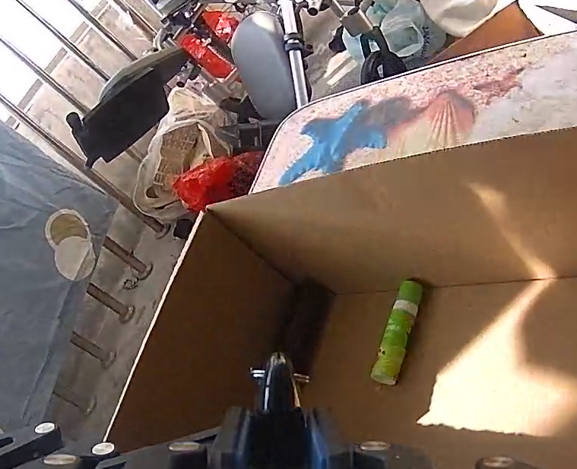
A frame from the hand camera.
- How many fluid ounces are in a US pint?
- 16 US fluid ounces.
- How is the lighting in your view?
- Bright sunlight with strong shadows.
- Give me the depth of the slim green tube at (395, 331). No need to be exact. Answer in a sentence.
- In camera coordinates, the slim green tube at (395, 331) has a depth of 14 inches.
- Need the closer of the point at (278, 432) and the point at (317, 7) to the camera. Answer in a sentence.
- Of the two, the point at (278, 432) and the point at (317, 7), the one nearest the camera is the point at (278, 432).
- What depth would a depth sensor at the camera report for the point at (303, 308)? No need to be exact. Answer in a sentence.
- The camera sees the point at (303, 308) at a depth of 16 inches.
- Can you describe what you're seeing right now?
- I'm looking down at a cardboard box with a green cylindrical object inside, and around it are a patterned surface, metal railings, plastic bags and what looks like part of a bike or scooter.
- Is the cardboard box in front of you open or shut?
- It's open.
